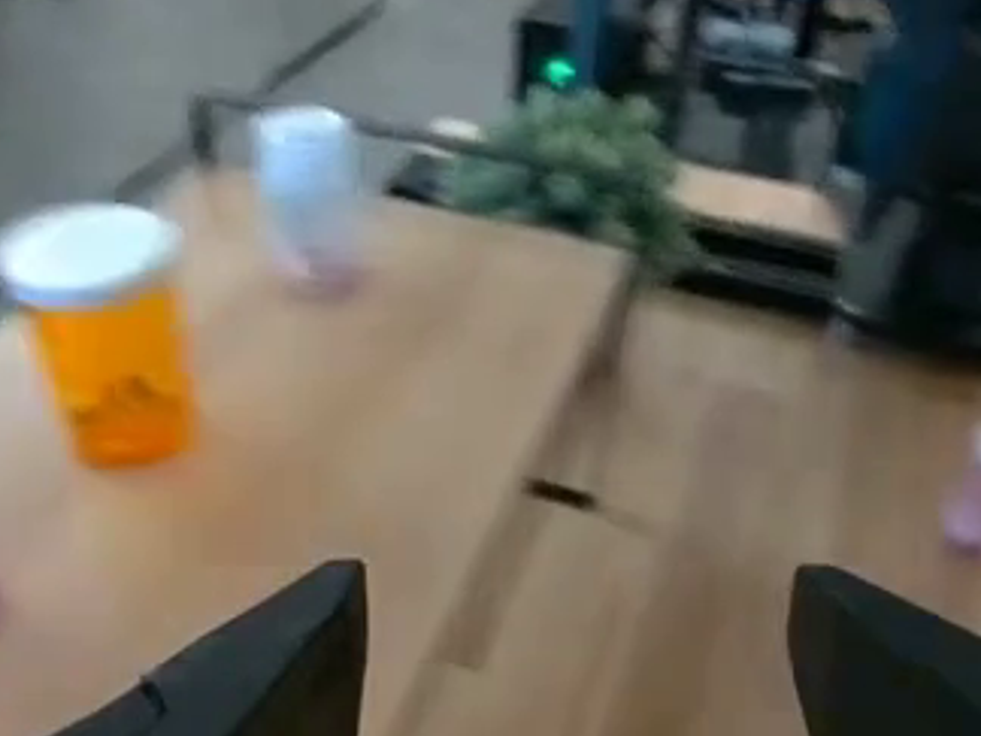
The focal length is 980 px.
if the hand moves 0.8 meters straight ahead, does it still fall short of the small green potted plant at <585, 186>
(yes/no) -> No.
